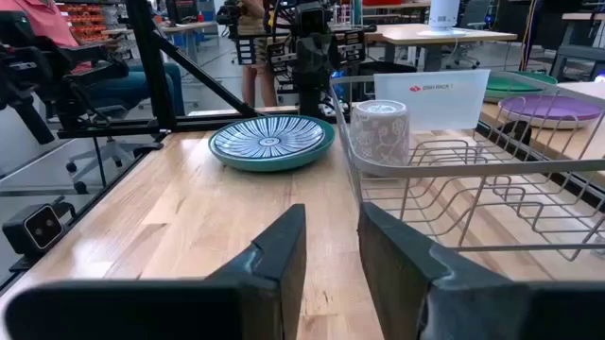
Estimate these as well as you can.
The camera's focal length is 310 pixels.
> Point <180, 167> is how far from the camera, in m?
around 0.606 metres
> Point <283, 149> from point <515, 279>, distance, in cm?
around 39.6 centimetres
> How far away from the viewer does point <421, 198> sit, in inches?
around 18.0 inches
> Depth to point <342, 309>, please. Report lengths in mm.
around 298 millimetres
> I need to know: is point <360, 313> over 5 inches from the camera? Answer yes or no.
yes
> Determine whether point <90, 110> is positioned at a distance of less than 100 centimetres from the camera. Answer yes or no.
yes
